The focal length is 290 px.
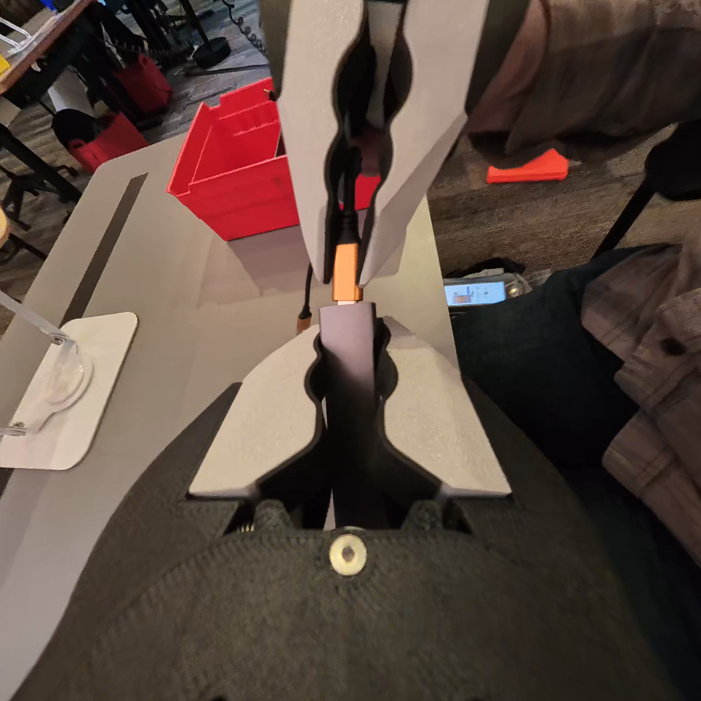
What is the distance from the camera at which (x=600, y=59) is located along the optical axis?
17.8 centimetres

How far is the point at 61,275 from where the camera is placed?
564mm

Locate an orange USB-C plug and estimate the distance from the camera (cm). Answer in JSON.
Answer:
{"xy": [345, 271], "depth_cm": 10.9}

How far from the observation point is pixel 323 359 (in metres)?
0.112

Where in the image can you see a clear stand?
[64,390]

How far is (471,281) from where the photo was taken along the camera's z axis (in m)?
0.723

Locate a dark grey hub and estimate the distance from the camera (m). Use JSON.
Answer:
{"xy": [349, 360], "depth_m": 0.109}

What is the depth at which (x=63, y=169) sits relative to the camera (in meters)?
2.647

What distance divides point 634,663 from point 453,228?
1.369m

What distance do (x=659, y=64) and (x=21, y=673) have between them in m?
0.709

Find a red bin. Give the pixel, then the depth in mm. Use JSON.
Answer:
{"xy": [235, 182], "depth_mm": 366}

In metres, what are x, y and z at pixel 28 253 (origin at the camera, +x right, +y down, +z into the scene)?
(-2.432, -0.735, 2.222)

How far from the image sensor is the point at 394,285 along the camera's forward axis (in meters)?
0.347

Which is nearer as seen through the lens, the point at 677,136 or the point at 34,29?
the point at 677,136

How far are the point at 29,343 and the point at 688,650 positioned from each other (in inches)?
33.10

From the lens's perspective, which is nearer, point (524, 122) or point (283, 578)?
point (283, 578)

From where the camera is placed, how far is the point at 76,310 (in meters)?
0.504

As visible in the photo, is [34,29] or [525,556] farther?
[34,29]

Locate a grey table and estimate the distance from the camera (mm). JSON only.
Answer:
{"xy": [159, 303], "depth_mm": 451}

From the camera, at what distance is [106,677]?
0.123 ft

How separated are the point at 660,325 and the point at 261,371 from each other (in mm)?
253

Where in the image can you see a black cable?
(347, 212)

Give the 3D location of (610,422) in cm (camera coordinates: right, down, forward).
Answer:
(23.6, 6.5, 26.7)
